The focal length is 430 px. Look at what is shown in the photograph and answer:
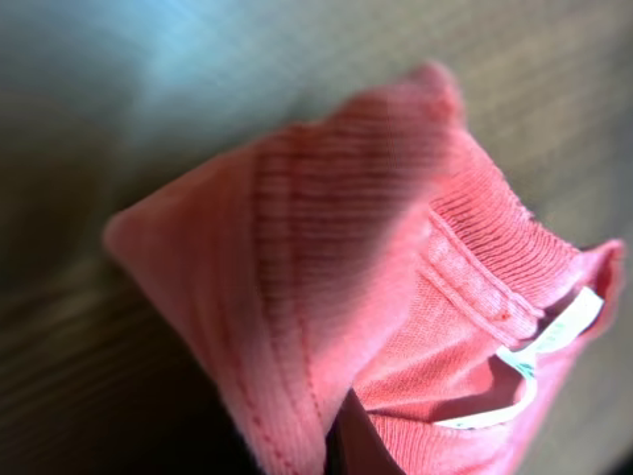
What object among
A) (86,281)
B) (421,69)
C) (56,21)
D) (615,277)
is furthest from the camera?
(615,277)

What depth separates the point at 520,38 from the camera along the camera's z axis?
181 millimetres

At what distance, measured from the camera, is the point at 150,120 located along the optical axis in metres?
0.127

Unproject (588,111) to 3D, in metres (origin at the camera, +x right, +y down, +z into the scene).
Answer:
(0.134, -0.062, 0.214)

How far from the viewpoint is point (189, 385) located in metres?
0.161

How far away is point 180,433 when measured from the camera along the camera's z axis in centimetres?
16.5

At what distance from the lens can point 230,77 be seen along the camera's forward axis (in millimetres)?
134

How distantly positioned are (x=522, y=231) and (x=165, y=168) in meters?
0.154

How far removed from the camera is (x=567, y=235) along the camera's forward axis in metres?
0.237

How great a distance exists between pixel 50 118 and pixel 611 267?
11.55 inches

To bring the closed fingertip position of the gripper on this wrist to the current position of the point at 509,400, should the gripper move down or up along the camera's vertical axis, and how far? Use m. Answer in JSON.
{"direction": "down", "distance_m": 0.047}

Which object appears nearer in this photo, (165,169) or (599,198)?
(165,169)

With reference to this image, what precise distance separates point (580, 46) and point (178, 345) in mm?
217

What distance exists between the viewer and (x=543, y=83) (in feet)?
0.639

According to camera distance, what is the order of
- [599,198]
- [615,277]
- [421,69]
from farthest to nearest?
[615,277] → [599,198] → [421,69]

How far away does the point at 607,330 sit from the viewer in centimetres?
29.0

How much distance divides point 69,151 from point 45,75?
20mm

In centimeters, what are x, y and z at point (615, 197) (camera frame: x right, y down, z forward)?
(16.9, -2.3, 24.6)

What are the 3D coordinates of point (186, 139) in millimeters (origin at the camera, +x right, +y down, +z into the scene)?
(-41, -31, 134)

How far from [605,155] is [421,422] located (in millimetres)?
172

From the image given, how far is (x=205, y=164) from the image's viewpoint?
0.453 ft

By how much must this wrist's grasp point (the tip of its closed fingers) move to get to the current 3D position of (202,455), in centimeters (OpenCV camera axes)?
(-4.3, 5.5, 7.8)

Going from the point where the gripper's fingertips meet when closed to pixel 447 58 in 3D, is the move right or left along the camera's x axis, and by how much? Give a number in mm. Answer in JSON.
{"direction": "right", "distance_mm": 55}

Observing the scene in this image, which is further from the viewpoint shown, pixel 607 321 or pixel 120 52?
pixel 607 321

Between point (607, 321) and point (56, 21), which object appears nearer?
point (56, 21)

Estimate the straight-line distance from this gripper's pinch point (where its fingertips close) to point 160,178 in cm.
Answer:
8.0
